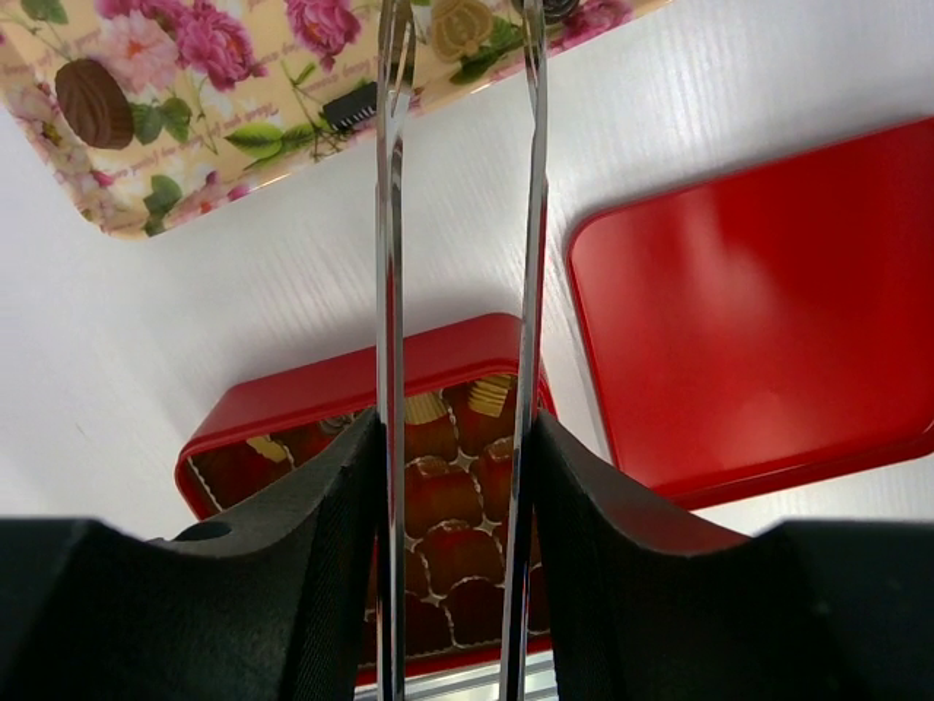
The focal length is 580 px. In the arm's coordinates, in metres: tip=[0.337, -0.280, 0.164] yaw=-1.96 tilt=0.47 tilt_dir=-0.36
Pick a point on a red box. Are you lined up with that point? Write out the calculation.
Red box: pixel (469, 351)
Spot straight below the gripper: (462, 273)
Error right in the image ≈ 0.004 m
Error up in the image ≈ -0.026 m
Image right, in the arm's axes = (cos(yaw), sin(yaw)) = (cos(-1.96), sin(-1.96)) = (-0.379, -0.925)
Image up, in the arm's axes = (-sin(yaw), cos(yaw)) = (0.925, -0.379)
Move = error right · image right + error up · image up = 0.004 · (-0.379, -0.925) + (-0.026) · (0.925, -0.379) = (-0.026, 0.006) m
New position = tip + move = (0.337, -0.280) + (-0.026, 0.006) = (0.311, -0.274) m
Length of the move = √((-0.026)² + 0.006²) = 0.027 m
Lined up (within 0.02 m)? 0.027 ≥ 0.02, so no
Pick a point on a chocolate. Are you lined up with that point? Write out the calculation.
Chocolate: pixel (92, 101)
Spot straight below the gripper: (462, 273)
Error right in the image ≈ -0.153 m
Error up in the image ≈ 0.078 m
Image right, in the arm's axes = (cos(yaw), sin(yaw)) = (cos(-1.96), sin(-1.96)) = (-0.379, -0.925)
Image up, in the arm's axes = (-sin(yaw), cos(yaw)) = (0.925, -0.379)
Move = error right · image right + error up · image up = -0.153 · (-0.379, -0.925) + 0.078 · (0.925, -0.379) = (0.130, 0.112) m
New position = tip + move = (0.337, -0.280) + (0.130, 0.112) = (0.467, -0.168) m
Length of the move = √(0.130² + 0.112²) = 0.172 m
Lined up (within 0.02 m)? 0.172 ≥ 0.02, so no
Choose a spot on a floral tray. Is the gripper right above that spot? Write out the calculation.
Floral tray: pixel (228, 81)
Spot straight below the gripper: (462, 273)
Error right in the image ≈ -0.101 m
Error up in the image ≈ 0.086 m
Image right, in the arm's axes = (cos(yaw), sin(yaw)) = (cos(-1.96), sin(-1.96)) = (-0.379, -0.925)
Image up, in the arm's axes = (-sin(yaw), cos(yaw)) = (0.925, -0.379)
Move = error right · image right + error up · image up = -0.101 · (-0.379, -0.925) + 0.086 · (0.925, -0.379) = (0.118, 0.061) m
New position = tip + move = (0.337, -0.280) + (0.118, 0.061) = (0.455, -0.219) m
Length of the move = √(0.118² + 0.061²) = 0.133 m
Lined up (within 0.02 m)? 0.133 ≥ 0.02, so no
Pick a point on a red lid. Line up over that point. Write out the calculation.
Red lid: pixel (756, 303)
Spot straight below the gripper: (462, 273)
Error right in the image ≈ 0.149 m
Error up in the image ≈ -0.013 m
Image right, in the arm's axes = (cos(yaw), sin(yaw)) = (cos(-1.96), sin(-1.96)) = (-0.379, -0.925)
Image up, in the arm's axes = (-sin(yaw), cos(yaw)) = (0.925, -0.379)
Move = error right · image right + error up · image up = 0.149 · (-0.379, -0.925) + (-0.013) · (0.925, -0.379) = (-0.068, -0.133) m
New position = tip + move = (0.337, -0.280) + (-0.068, -0.133) = (0.269, -0.413) m
Length of the move = √((-0.068)² + (-0.133)²) = 0.149 m
Lined up to begin with (within 0.02 m)? 0.149 ≥ 0.02, so no
